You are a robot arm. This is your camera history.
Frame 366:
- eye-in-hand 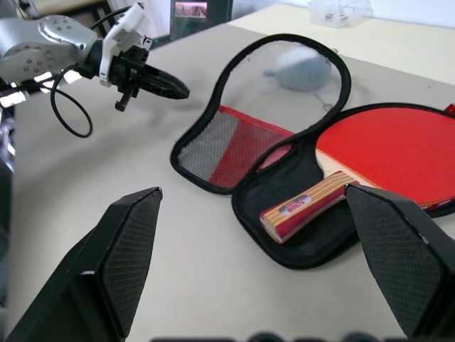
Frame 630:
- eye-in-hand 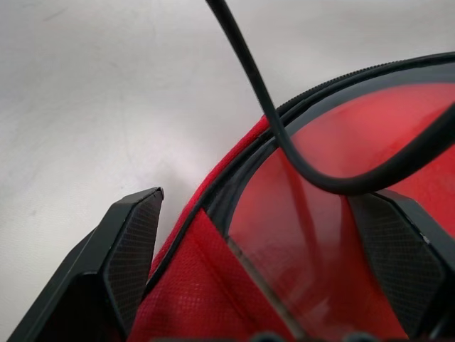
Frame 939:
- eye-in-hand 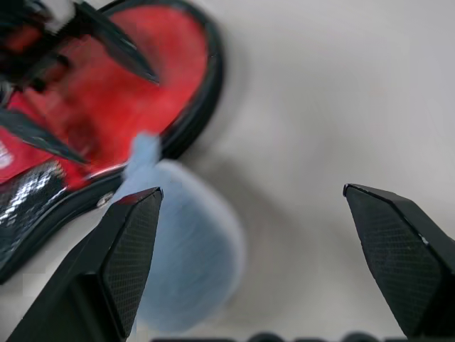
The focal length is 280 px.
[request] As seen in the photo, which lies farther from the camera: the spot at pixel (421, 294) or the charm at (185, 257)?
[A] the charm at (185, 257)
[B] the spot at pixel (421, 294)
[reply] [A] the charm at (185, 257)
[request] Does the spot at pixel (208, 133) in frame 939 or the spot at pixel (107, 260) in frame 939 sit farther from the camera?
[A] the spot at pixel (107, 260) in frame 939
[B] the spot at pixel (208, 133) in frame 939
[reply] [B] the spot at pixel (208, 133) in frame 939
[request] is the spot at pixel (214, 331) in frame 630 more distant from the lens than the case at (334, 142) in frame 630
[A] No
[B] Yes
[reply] [A] No
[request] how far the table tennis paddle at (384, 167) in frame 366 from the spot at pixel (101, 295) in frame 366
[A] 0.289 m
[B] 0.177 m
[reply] [A] 0.289 m
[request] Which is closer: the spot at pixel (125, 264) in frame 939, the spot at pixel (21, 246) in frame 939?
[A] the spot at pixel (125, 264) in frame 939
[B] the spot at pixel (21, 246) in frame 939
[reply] [A] the spot at pixel (125, 264) in frame 939
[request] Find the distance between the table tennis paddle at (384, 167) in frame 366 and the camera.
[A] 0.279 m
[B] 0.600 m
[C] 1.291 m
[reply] [A] 0.279 m
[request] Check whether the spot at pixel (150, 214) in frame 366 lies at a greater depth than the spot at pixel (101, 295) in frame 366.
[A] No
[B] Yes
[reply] [B] Yes
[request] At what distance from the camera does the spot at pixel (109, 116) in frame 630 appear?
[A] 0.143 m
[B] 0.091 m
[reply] [A] 0.143 m
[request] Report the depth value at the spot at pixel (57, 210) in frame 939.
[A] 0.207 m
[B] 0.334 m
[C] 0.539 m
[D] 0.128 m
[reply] [A] 0.207 m
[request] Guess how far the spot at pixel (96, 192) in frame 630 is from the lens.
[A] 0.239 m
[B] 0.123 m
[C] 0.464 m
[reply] [B] 0.123 m
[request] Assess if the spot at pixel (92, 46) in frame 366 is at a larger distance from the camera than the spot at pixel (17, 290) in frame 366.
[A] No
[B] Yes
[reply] [B] Yes
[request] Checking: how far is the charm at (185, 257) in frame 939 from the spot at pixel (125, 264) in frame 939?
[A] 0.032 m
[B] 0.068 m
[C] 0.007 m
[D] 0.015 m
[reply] [B] 0.068 m
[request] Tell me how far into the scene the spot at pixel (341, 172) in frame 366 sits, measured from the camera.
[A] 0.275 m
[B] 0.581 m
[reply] [A] 0.275 m
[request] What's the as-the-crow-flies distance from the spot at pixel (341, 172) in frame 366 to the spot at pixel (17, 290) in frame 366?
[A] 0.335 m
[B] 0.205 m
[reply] [A] 0.335 m
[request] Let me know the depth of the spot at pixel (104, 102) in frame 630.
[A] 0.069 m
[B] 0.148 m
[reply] [B] 0.148 m
